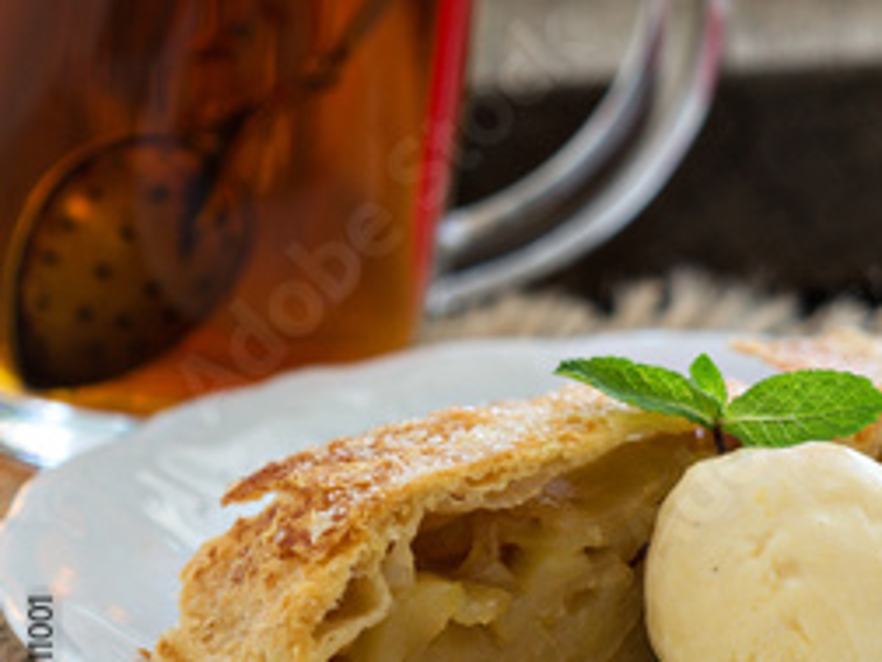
Q: Measure the mint sprig at pixel (747,411) to the scoop of vanilla ice cream at pixel (796,586), straight line.
1: 0.034 meters
2: 0.284 meters
3: 0.070 meters
4: 0.141 meters
A: 1
Q: What's the range from the camera to the scoop of vanilla ice cream?
1: 0.259 meters
2: 0.377 meters
3: 0.549 meters
4: 0.800 meters
A: 3
Q: How far into the scene is the mint sprig, counting from the camera?
1: 0.367 meters
2: 0.887 meters
3: 0.570 meters
A: 3
